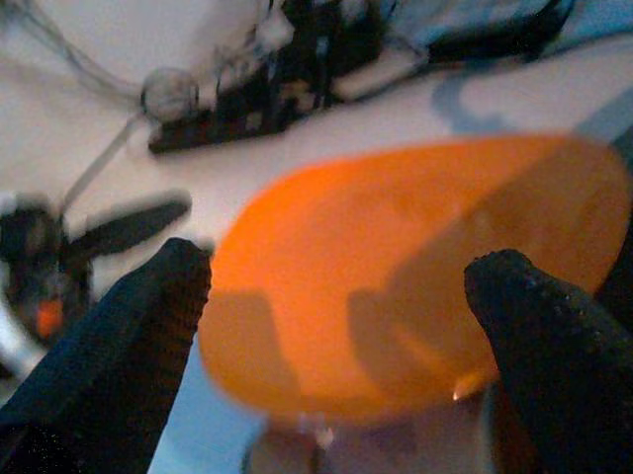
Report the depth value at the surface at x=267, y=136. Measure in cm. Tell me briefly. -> Depth: 48.7 cm.
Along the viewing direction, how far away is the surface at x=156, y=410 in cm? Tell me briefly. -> Roughly 7.2 cm.
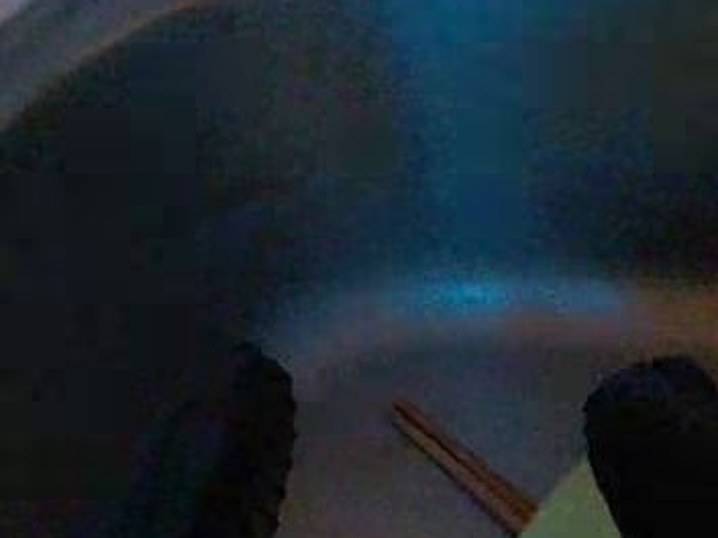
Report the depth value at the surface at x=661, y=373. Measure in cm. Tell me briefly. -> Depth: 9.5 cm.
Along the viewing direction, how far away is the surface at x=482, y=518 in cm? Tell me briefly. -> Roughly 30.0 cm.
